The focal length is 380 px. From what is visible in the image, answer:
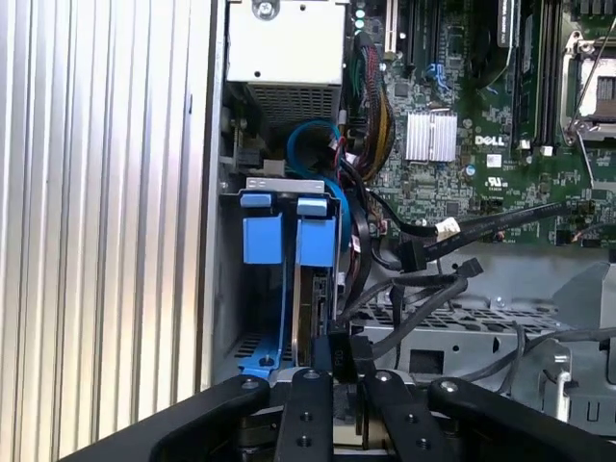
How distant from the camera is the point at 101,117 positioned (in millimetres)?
373

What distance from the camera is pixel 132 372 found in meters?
0.375

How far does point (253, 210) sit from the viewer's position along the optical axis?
216mm

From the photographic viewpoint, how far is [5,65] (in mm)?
374

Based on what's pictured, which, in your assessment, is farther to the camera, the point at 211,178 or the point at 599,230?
the point at 599,230

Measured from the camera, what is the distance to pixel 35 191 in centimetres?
37.5

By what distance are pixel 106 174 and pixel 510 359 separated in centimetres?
38.2

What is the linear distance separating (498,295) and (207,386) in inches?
10.96

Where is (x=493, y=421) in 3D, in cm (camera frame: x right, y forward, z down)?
(4.4, 8.9, 4.4)

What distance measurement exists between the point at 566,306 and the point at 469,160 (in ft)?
0.472

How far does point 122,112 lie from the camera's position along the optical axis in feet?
1.222

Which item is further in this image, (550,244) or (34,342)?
(34,342)

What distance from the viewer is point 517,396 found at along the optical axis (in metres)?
0.256

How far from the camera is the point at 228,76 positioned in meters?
0.203

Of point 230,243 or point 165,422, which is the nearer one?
point 165,422

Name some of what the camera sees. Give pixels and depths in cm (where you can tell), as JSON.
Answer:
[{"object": "motherboard", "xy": [452, 182], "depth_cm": 34.2}, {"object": "black wire", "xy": [500, 218]}]

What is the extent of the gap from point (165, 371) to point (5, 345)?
16.4 cm

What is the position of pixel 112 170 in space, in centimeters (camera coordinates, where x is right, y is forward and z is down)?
(-19.4, 37.3, -6.3)
